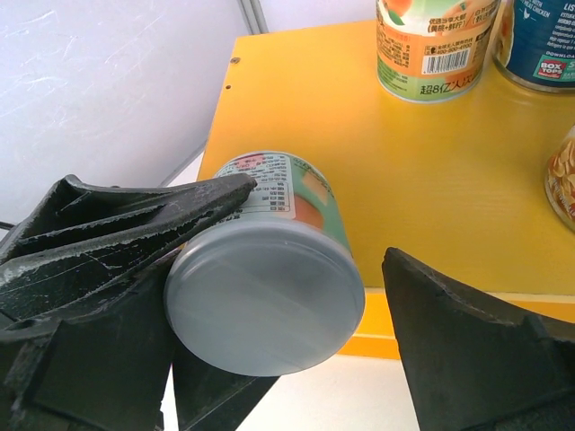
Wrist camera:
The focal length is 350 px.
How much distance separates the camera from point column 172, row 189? About 13.3cm from the camera.
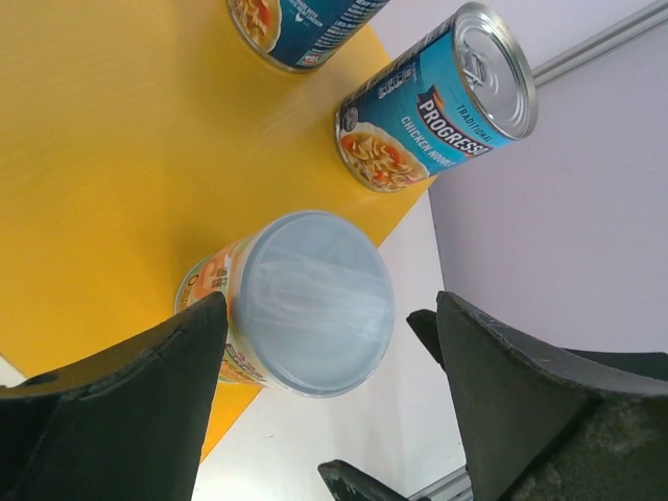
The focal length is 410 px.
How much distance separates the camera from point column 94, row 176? About 19.9cm from the camera.
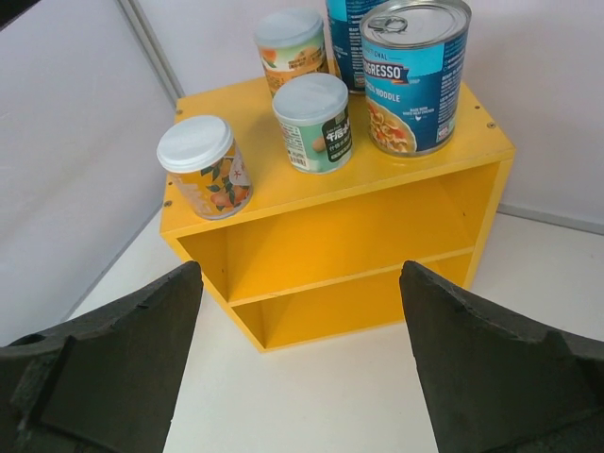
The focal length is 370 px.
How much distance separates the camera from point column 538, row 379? About 6.4cm from the camera.
